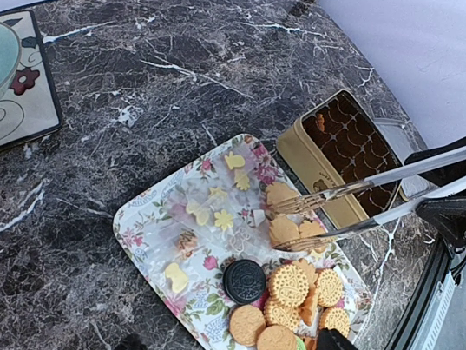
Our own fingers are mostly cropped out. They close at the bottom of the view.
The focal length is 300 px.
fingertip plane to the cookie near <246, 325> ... 13.6 centimeters
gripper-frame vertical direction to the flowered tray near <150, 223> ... Down
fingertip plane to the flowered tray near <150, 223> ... 17.7 centimeters
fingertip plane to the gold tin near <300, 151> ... 30.1 centimeters
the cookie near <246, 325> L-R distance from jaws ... Right: 1.7 centimeters
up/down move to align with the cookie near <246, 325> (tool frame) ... Down: 14.9 centimeters
